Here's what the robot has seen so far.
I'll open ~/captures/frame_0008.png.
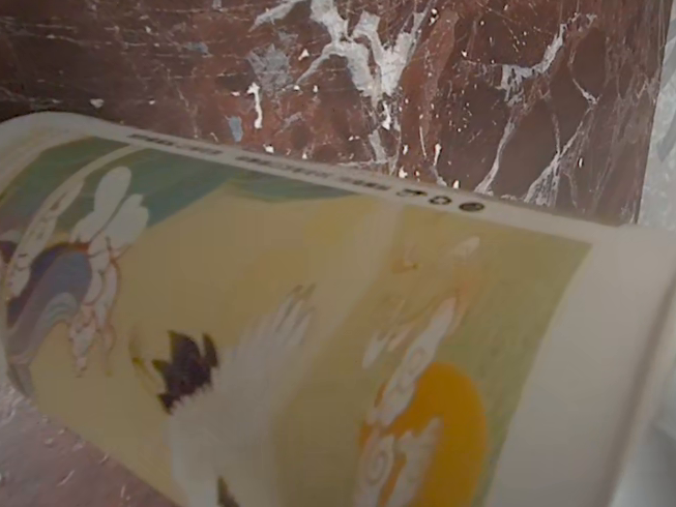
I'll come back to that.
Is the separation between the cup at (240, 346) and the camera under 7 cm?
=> no
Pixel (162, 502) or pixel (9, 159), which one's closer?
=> pixel (9, 159)
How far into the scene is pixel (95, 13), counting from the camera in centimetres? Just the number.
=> 20.5
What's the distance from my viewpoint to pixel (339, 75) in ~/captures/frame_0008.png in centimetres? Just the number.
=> 28.0
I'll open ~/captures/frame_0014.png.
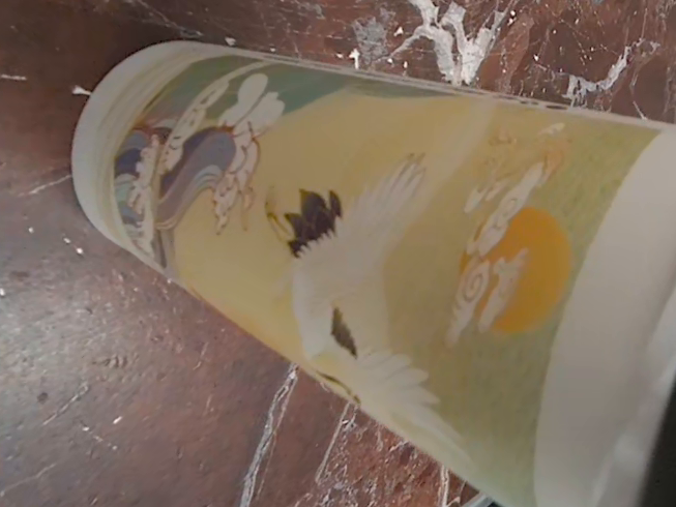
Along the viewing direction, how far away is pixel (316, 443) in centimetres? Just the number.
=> 32.1
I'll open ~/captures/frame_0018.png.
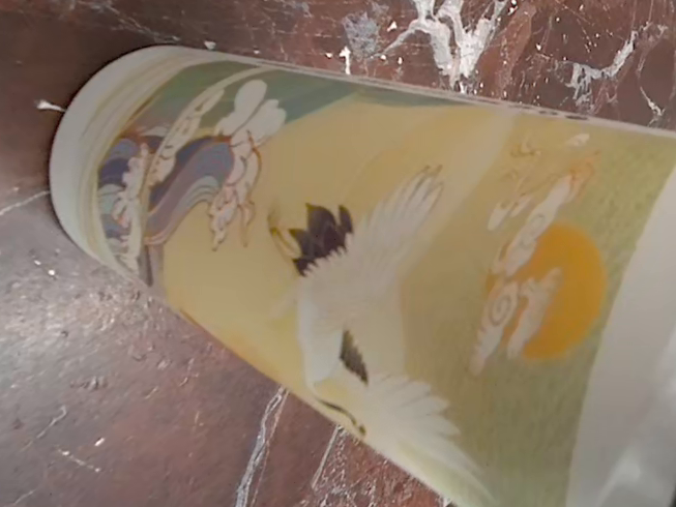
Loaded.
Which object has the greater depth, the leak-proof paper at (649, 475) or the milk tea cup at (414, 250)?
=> milk tea cup
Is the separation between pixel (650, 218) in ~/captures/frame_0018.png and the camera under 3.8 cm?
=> no
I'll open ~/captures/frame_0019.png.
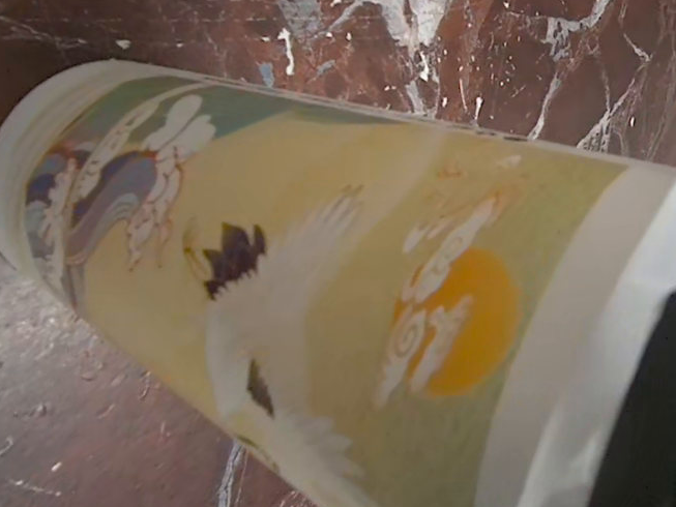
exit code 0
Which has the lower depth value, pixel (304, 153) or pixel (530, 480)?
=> pixel (530, 480)
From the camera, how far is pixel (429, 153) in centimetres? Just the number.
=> 11.7
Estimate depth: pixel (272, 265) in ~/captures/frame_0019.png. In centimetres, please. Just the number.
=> 12.3
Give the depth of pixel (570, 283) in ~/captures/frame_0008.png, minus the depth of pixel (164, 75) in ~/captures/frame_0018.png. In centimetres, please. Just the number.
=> -9.8
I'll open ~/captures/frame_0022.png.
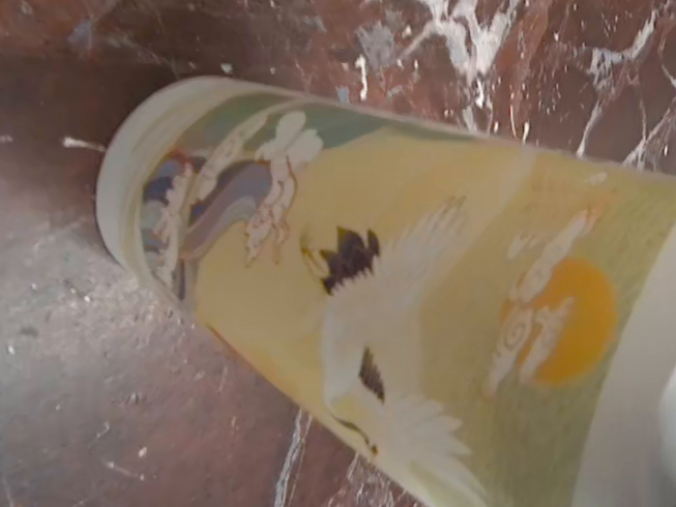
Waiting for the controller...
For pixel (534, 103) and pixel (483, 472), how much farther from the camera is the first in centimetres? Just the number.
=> 23.0
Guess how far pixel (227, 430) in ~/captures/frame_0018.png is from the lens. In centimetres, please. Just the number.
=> 27.7
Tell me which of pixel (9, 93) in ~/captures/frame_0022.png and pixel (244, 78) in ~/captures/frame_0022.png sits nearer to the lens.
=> pixel (9, 93) in ~/captures/frame_0022.png
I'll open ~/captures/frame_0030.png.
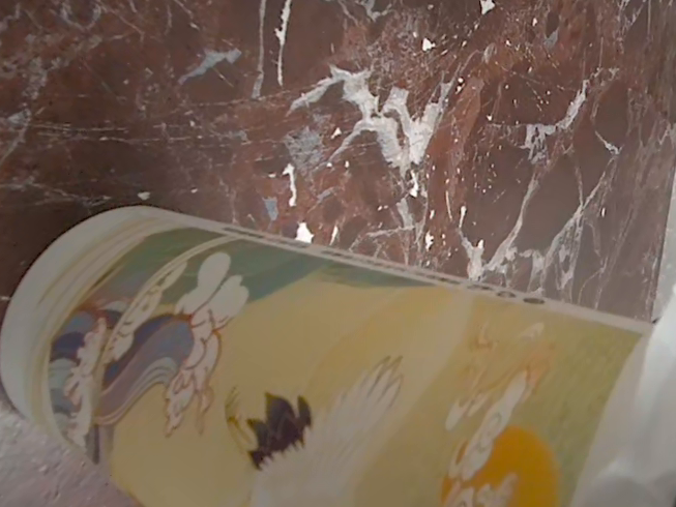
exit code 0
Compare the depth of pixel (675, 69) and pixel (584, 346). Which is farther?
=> pixel (675, 69)
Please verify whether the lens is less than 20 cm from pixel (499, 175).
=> no
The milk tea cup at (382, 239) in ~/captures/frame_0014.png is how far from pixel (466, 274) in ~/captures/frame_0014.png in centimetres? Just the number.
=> 2.0
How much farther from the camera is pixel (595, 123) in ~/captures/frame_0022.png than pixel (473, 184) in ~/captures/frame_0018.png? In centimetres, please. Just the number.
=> 28.6
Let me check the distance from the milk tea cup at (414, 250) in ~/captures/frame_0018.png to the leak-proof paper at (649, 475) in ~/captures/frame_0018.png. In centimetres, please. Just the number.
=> 4.6
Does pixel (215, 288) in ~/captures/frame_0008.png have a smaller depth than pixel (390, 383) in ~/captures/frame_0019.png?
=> no
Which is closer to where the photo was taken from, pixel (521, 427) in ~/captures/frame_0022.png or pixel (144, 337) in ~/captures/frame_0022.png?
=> pixel (521, 427) in ~/captures/frame_0022.png
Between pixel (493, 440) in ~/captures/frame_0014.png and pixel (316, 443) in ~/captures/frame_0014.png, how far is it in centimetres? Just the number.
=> 21.6
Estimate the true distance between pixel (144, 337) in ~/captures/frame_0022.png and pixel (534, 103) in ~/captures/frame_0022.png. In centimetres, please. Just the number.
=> 20.4
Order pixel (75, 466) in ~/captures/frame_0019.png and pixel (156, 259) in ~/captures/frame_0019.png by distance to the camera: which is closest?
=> pixel (156, 259) in ~/captures/frame_0019.png
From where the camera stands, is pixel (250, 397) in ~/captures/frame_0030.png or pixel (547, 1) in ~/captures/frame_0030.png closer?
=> pixel (250, 397) in ~/captures/frame_0030.png
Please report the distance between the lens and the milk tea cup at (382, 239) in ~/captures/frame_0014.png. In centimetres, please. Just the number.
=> 12.9
